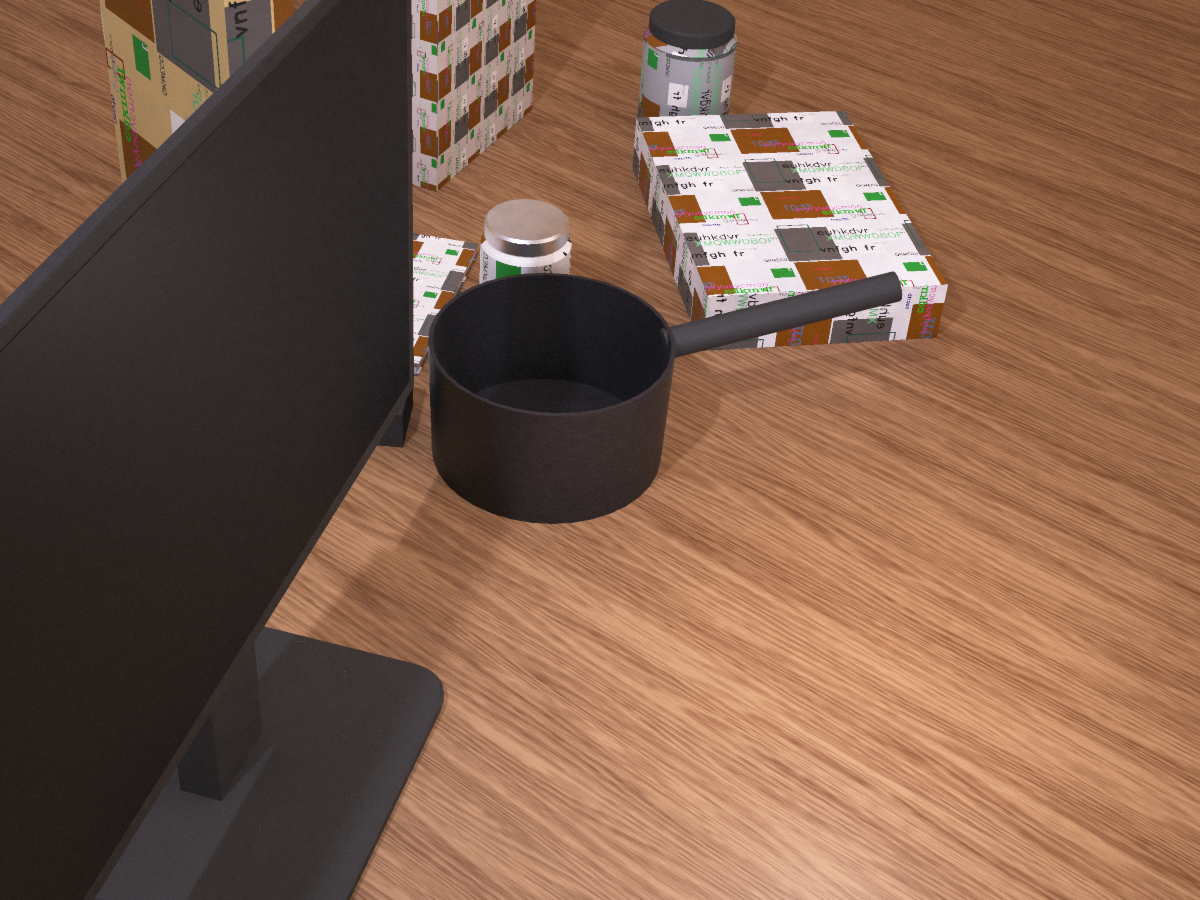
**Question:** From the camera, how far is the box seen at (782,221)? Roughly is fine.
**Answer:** 1.4 metres.

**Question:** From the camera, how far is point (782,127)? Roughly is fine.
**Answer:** 1.6 metres.

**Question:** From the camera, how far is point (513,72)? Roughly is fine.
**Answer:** 1.6 metres.

